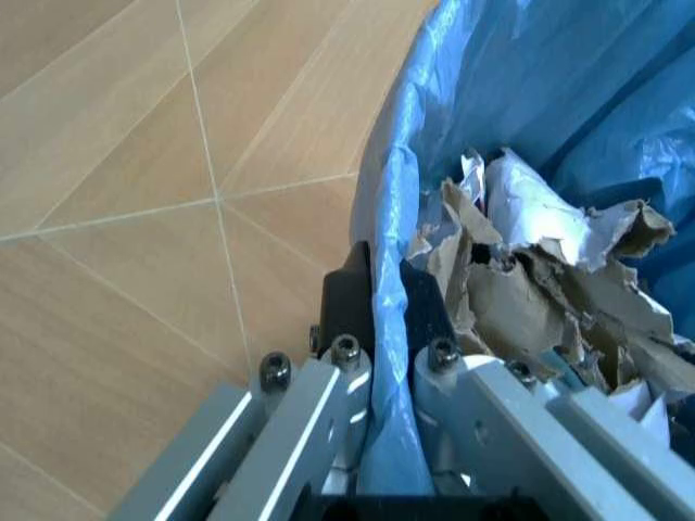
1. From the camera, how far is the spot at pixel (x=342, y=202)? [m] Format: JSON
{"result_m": 0.54}
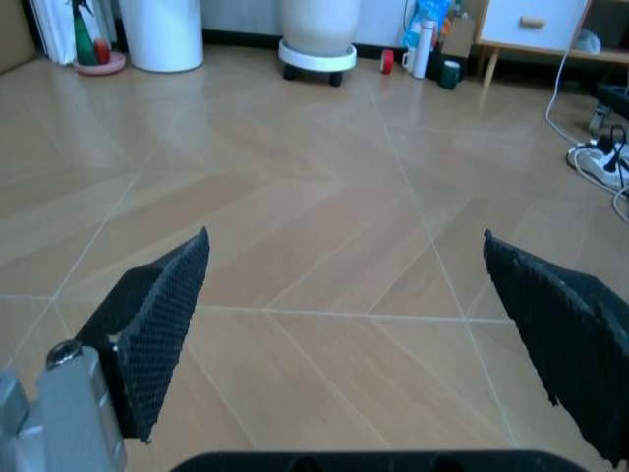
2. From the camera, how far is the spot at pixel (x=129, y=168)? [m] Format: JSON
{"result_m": 0.92}
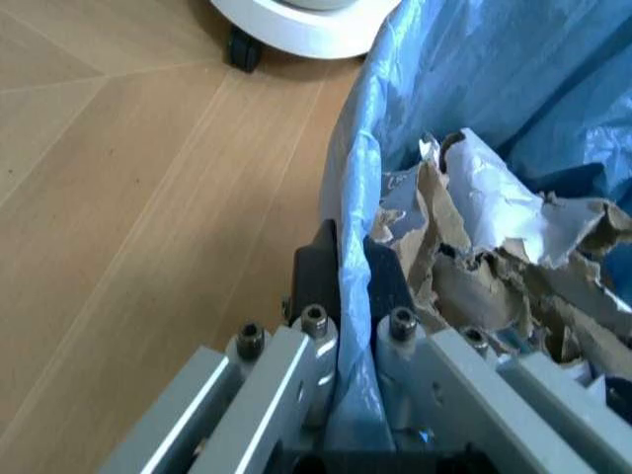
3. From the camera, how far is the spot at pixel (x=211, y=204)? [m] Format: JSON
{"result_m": 0.44}
